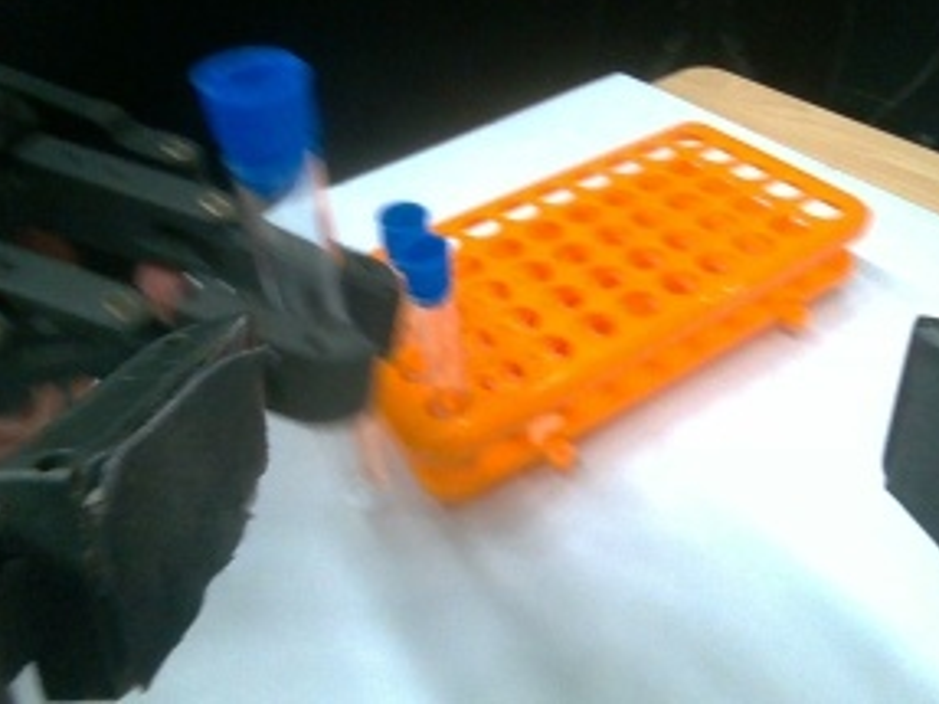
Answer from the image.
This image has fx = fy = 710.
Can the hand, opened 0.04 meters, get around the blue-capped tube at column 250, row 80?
yes

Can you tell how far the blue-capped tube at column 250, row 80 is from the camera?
0.11 meters

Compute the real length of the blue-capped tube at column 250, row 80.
0.05 meters

